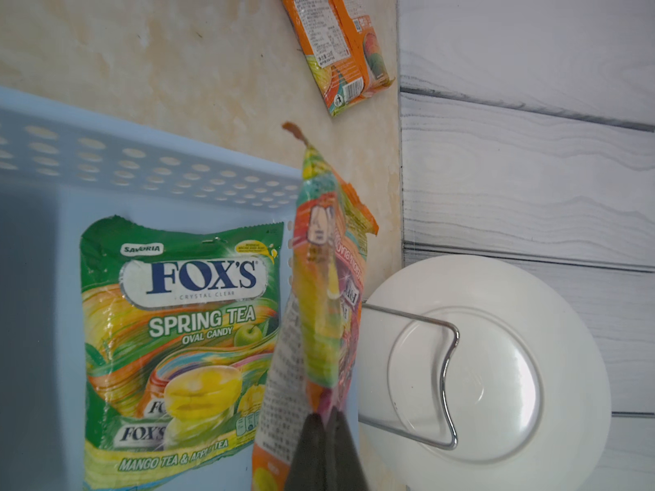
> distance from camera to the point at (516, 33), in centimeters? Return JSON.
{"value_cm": 34.4}
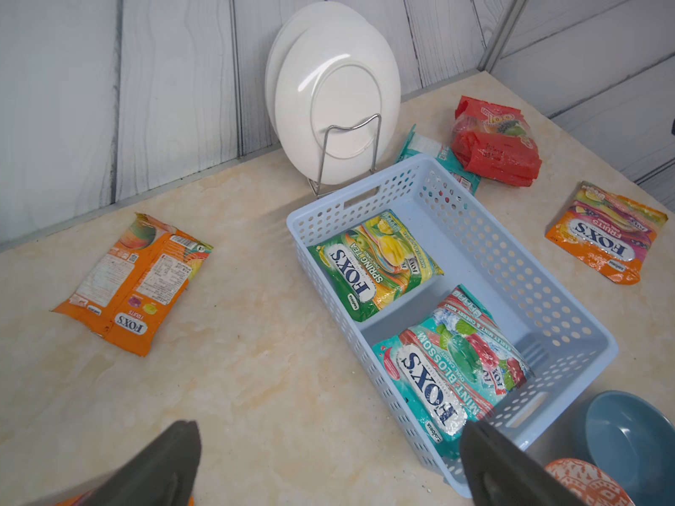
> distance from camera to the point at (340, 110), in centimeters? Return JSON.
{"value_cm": 38.9}
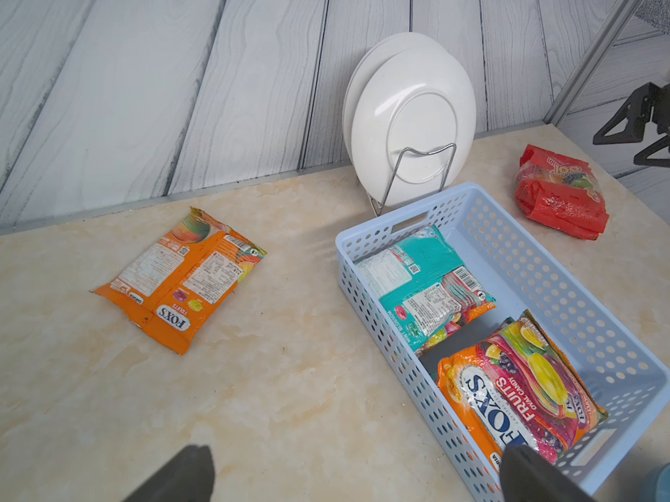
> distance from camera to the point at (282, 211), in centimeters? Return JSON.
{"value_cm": 50.1}
